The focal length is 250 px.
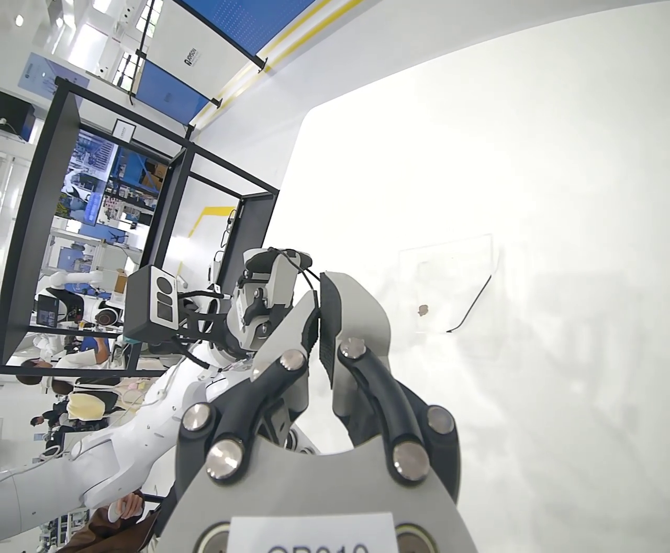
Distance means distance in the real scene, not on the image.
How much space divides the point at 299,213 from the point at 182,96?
410.7cm

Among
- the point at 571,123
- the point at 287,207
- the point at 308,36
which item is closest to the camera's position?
the point at 571,123

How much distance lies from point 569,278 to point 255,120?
2.970 metres

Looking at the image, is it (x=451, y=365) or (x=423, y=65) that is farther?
(x=423, y=65)

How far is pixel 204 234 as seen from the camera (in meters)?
2.660

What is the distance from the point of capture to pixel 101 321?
1765 millimetres

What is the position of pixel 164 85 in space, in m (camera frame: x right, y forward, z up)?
(-2.195, 3.218, 2.422)

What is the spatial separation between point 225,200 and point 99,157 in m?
2.137

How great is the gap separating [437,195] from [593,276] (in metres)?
0.177

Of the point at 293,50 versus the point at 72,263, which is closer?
the point at 293,50

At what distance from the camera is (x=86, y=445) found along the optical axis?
36.9cm

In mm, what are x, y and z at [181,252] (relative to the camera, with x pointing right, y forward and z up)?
(-1810, 3099, 177)

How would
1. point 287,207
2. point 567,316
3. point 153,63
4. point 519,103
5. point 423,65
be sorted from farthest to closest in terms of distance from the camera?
point 153,63
point 287,207
point 423,65
point 519,103
point 567,316

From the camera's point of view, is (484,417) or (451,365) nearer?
(484,417)

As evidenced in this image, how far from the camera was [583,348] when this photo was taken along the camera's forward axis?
0.191 meters

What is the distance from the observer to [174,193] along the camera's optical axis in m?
0.785

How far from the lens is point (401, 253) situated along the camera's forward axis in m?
0.334

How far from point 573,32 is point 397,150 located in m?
0.235

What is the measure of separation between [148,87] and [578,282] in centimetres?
472.9

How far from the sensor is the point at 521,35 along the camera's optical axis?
0.280 m

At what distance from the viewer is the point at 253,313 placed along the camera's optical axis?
9.36 inches

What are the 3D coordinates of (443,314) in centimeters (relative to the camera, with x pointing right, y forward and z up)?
(12.8, 27.9, -5.4)

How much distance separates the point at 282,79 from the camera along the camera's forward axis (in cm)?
234.9
